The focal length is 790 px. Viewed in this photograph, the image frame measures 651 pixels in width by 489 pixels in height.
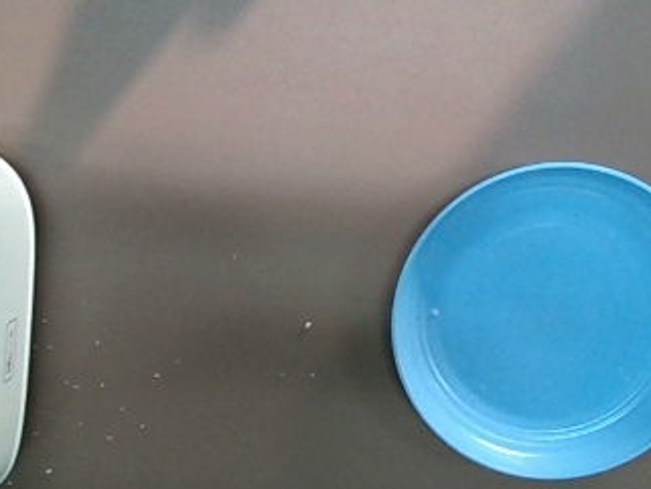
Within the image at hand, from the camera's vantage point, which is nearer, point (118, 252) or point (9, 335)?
point (9, 335)

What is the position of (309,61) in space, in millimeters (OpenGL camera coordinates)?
(-10, 110, -472)

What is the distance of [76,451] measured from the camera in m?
0.52

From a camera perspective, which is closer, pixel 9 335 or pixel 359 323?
pixel 9 335

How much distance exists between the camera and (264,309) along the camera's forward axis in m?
0.50

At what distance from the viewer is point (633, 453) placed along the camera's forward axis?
491mm

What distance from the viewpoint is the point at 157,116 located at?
1.576 feet

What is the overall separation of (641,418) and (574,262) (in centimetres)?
10.9

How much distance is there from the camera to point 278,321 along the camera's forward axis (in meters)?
0.50

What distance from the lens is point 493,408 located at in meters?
0.50

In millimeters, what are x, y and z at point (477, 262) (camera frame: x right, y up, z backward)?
(94, -11, -487)

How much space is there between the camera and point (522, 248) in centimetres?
48.4

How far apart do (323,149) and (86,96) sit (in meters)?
0.15

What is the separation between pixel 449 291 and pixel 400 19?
0.17 metres

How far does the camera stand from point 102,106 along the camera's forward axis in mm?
480

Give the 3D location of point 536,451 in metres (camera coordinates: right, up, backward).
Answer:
(0.135, -0.131, -0.502)

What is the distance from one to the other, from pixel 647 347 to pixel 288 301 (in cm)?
22.8

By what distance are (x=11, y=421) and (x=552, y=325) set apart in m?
0.34

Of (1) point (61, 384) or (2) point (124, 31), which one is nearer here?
(2) point (124, 31)

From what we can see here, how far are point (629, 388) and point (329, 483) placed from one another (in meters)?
0.20

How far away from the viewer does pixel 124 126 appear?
18.97 inches
